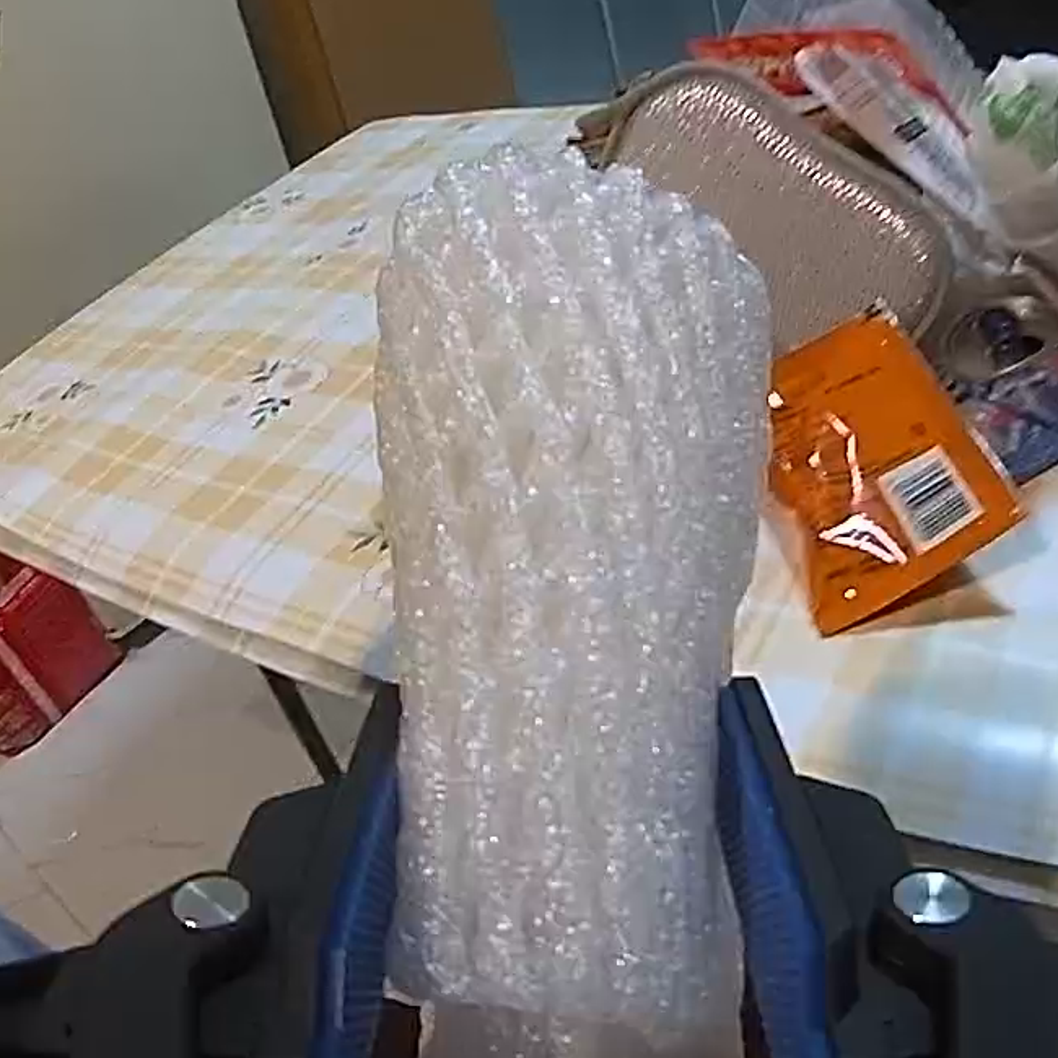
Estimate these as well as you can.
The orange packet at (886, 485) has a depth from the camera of 33.2 centimetres.
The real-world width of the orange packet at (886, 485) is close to 6.9 centimetres.
